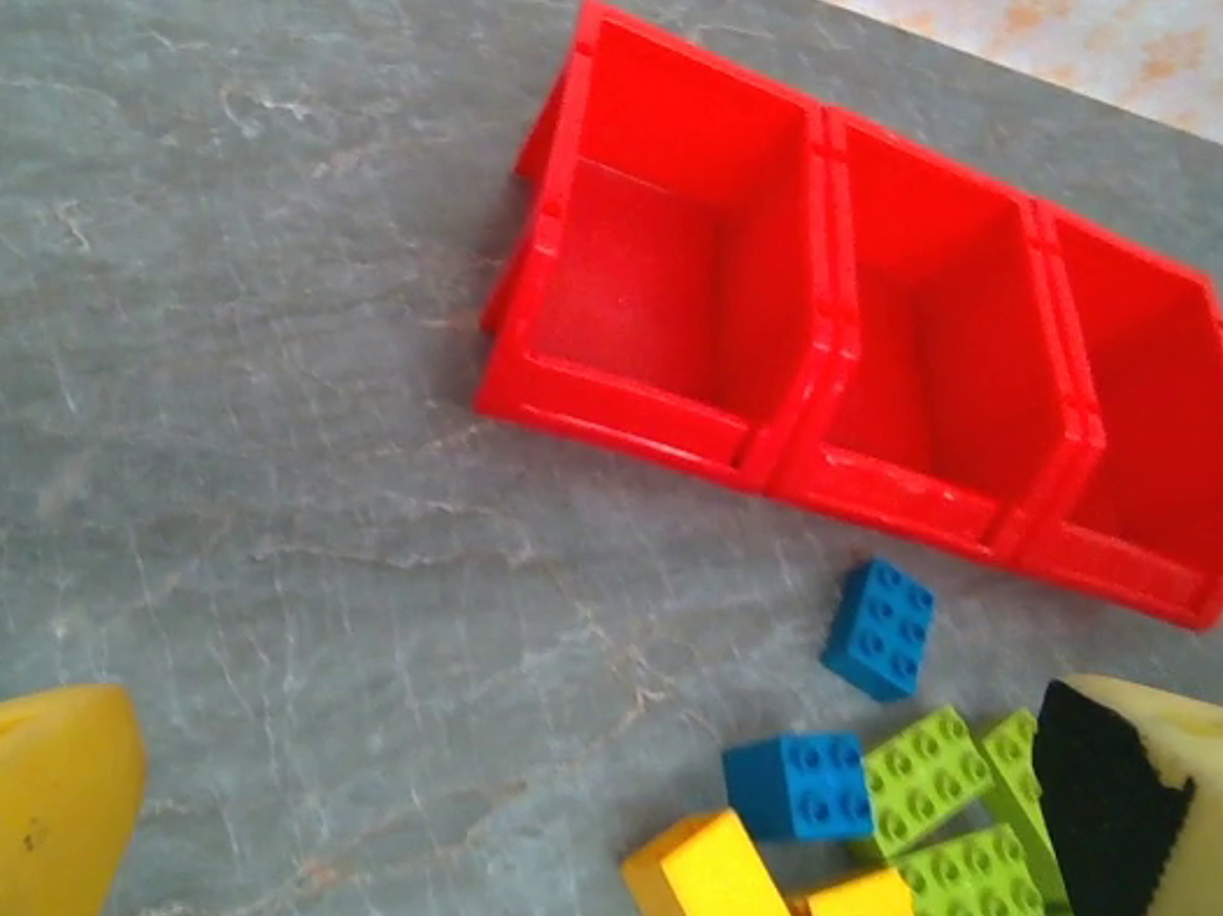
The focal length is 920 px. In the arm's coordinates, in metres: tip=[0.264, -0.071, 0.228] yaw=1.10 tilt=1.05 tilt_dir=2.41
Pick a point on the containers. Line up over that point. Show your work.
Containers: pixel (791, 412)
Where the gripper would land: (284, 864)
Gap right in the image ≈ 0.158 m
Gap up in the image ≈ 0.153 m
Image right, in the arm's axes = (cos(yaw), sin(yaw)) = (cos(1.10), sin(1.10)) = (0.454, 0.891)
Image up, in the arm's axes = (-sin(yaw), cos(yaw)) = (-0.891, 0.454)
Move = gap right · image right + gap up · image up = 0.158 · (0.454, 0.891) + 0.153 · (-0.891, 0.454) = (-0.065, 0.210) m
Target = tip + move = (0.264, -0.071) + (-0.065, 0.210) = (0.199, 0.139) m
Distance to move = √((-0.065)² + 0.210²) = 0.220 m
Lined up already (within 0.02 m)? 0.220 ≥ 0.02, so no
